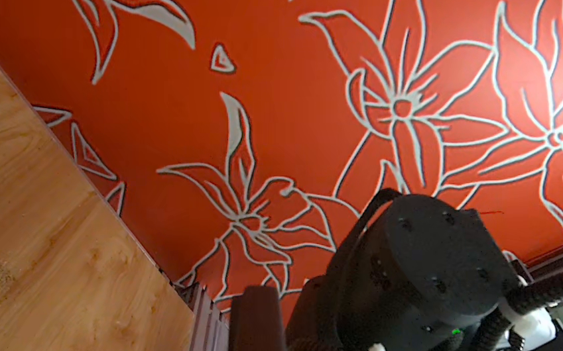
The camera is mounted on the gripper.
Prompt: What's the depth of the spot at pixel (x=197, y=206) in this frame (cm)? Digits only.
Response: 76.6

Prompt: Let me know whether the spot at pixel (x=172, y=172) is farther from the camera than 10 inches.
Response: Yes.

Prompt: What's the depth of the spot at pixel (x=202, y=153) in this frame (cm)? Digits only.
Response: 73.1

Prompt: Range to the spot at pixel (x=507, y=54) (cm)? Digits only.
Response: 69.5

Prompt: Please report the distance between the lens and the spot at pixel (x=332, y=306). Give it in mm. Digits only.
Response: 222

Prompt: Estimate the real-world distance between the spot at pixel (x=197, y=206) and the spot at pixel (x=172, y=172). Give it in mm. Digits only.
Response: 72

